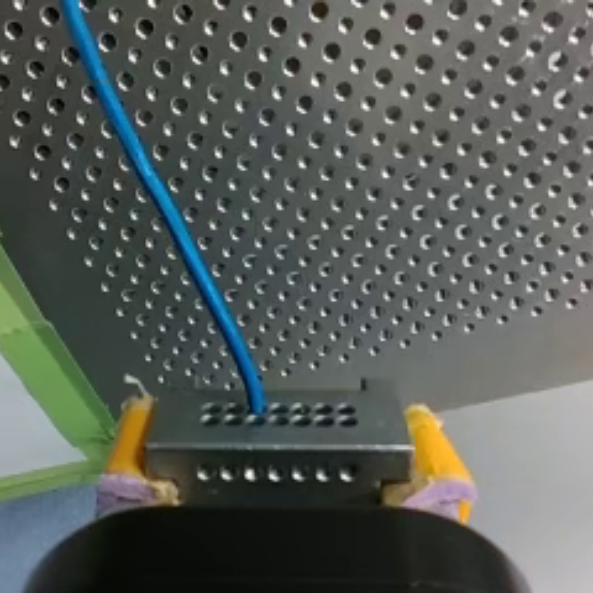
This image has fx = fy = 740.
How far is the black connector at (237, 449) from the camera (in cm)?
11.3
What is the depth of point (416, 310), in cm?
45.4
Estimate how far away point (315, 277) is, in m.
0.441
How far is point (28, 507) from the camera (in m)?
0.688
